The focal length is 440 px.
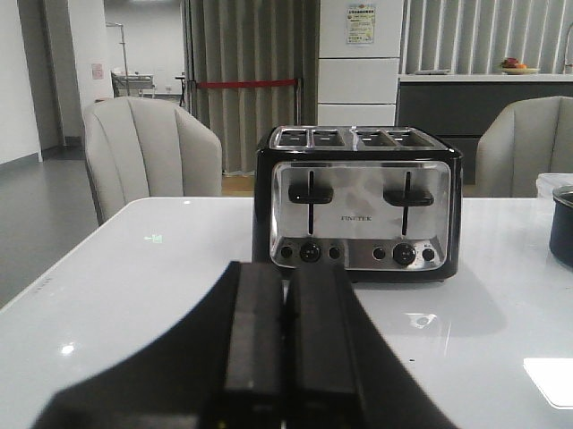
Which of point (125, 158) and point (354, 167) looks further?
point (125, 158)

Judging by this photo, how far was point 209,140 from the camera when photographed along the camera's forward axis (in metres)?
1.643

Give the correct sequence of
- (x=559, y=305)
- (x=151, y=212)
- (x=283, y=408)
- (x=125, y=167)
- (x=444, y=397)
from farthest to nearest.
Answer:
(x=125, y=167) > (x=151, y=212) > (x=559, y=305) > (x=444, y=397) > (x=283, y=408)

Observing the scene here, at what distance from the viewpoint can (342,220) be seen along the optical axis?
21.36 inches

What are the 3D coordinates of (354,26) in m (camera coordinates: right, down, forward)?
(0.493, -1.225, 3.210)

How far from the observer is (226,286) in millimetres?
103

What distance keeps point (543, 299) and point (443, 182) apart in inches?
7.43

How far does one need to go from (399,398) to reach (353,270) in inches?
19.18

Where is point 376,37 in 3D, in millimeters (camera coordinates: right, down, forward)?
(651, -1145, 3221)

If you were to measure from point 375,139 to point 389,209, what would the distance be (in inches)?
5.58

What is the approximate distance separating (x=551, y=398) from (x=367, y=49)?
3154 mm

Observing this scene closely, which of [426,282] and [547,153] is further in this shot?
[547,153]

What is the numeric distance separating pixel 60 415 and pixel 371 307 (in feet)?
1.606

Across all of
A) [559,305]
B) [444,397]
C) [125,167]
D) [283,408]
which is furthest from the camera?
[125,167]

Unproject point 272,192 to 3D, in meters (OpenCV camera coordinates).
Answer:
(-0.018, -0.002, 0.534)

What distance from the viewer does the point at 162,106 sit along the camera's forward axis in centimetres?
163.2

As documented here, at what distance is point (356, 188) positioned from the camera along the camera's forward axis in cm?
53.0

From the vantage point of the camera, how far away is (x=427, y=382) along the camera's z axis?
0.395 m

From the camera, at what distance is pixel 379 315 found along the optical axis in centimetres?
50.2

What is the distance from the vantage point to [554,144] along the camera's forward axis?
1.627m

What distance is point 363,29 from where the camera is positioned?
3210 millimetres

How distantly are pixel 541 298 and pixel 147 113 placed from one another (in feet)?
4.589

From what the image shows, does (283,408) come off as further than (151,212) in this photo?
No
